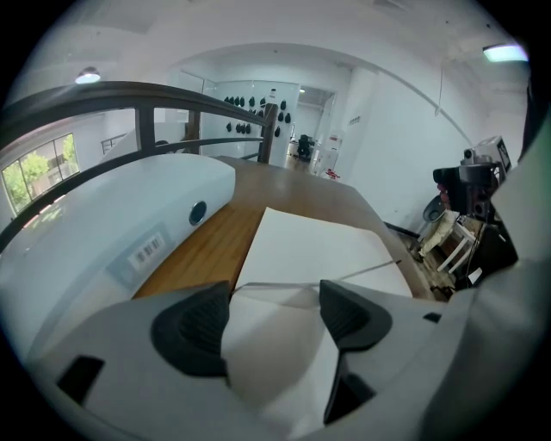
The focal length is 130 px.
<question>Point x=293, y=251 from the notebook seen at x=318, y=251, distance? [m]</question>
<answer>0.034</answer>
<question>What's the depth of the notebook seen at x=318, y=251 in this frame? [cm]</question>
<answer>15.3</answer>
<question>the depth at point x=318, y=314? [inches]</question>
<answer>3.6</answer>
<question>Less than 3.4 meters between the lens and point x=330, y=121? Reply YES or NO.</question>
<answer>YES</answer>
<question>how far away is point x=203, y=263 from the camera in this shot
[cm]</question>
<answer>11.6</answer>
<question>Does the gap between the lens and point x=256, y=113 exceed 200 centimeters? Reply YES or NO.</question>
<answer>YES</answer>
